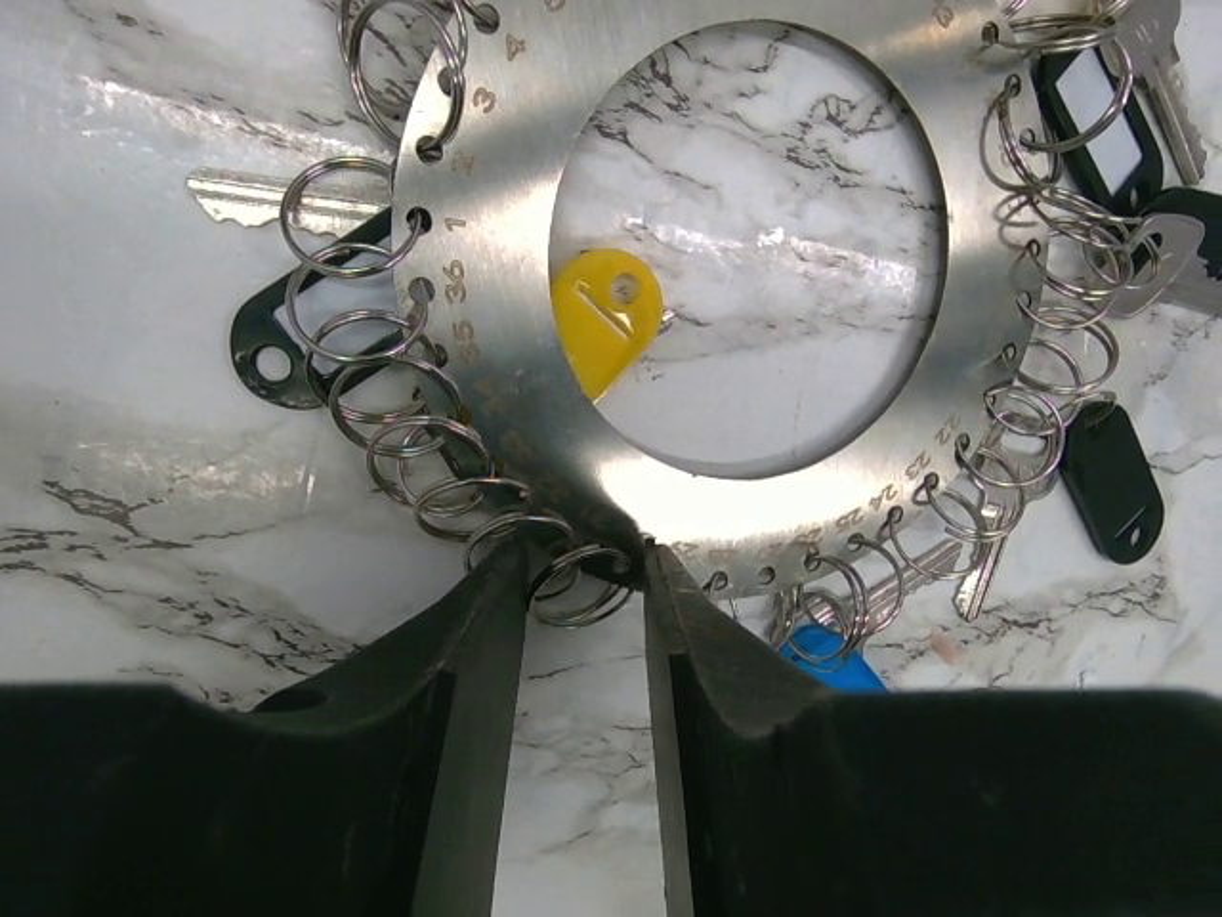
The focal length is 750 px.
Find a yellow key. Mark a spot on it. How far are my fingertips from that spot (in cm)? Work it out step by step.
Where the fingertips would meet: at (584, 562), depth ≈ 14.9 cm
Yellow key: at (604, 295), depth ≈ 14.1 cm
Forward = object depth − fingertip depth = 14.1 − 14.9 = -0.8 cm
Right of the fingertips ≈ 0.4 cm
Down from the fingertips ≈ -5.1 cm
Distance = √(forward² + right² + down²) = √((-0.8)² + 0.4² + (-5.1)²) = 5.2 cm
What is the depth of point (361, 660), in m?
0.089
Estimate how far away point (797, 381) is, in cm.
16.0
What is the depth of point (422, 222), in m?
0.127
